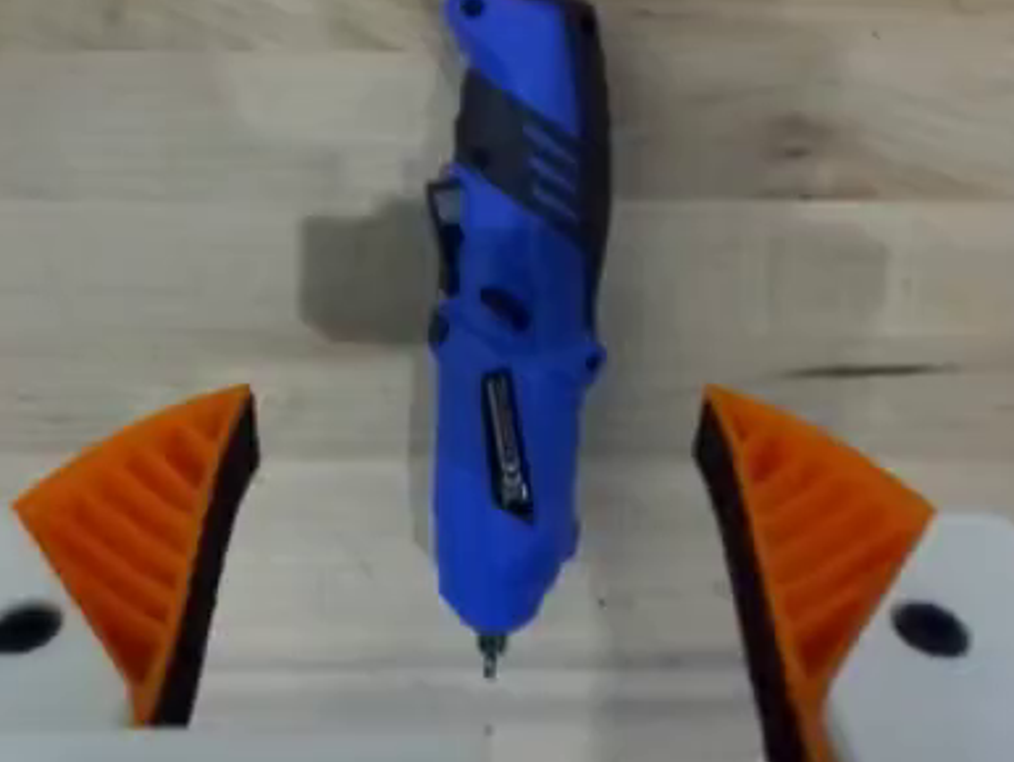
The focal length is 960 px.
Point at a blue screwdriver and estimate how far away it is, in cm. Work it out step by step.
Position in the image: (518, 193)
Endpoints: (429, 329), (595, 329)
Apparent size = 595 - 429 = 166 px
True size ≈ 5.1 cm
Distance from the camera = focal length * true size / apparent size = 960 * 5.1 / 166 = 29.5 cm
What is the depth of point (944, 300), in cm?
32.8
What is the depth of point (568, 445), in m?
0.307
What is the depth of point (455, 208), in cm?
29.0
